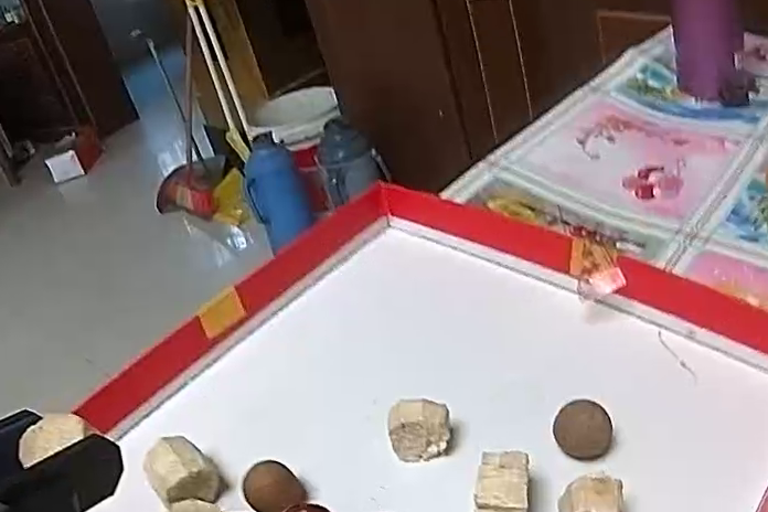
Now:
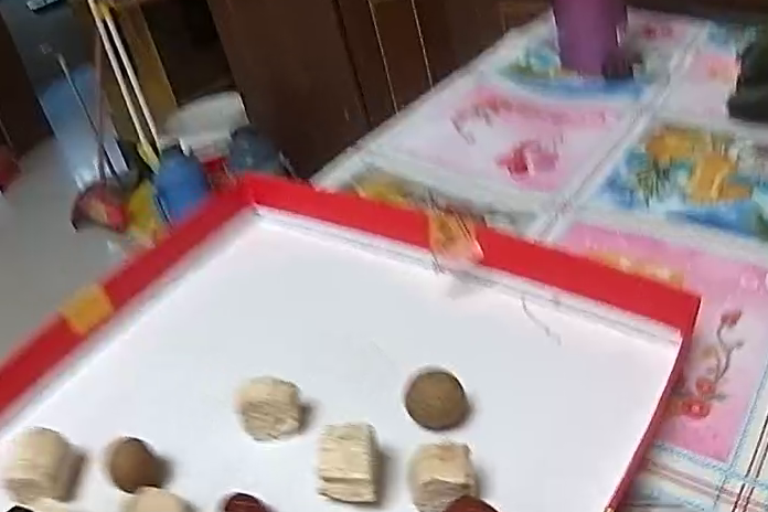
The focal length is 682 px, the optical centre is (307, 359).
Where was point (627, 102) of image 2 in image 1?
[744, 128]
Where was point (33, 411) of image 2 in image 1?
[157, 415]
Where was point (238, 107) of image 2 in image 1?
[331, 100]
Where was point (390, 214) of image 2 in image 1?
[529, 234]
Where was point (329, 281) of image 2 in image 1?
[467, 299]
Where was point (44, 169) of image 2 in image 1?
[128, 151]
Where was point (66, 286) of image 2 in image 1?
[149, 270]
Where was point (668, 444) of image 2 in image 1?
out of view
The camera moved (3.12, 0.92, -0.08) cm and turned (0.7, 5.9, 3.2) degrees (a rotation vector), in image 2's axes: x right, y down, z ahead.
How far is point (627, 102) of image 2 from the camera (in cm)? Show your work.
Same point in image 1: (744, 128)
Lens distortion: too large to triangulate
Depth by eye ≈ 41.8 cm
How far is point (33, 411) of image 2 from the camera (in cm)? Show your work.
Same point in image 1: (157, 415)
Lens distortion: too large to triangulate
Depth by eye ≈ 30.7 cm
